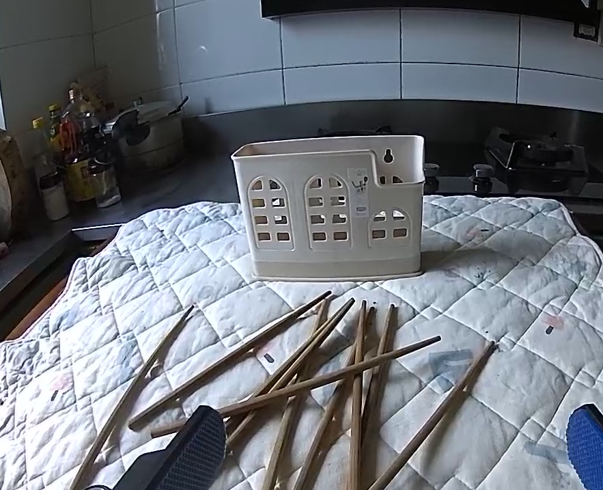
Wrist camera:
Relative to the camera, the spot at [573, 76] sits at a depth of 95.9 cm.
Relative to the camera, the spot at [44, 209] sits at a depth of 93.4 cm.
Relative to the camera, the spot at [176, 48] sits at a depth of 117.4 cm.
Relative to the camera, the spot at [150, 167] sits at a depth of 111.8 cm.
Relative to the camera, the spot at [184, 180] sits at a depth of 103.0 cm.
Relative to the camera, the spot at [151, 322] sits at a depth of 43.5 cm.
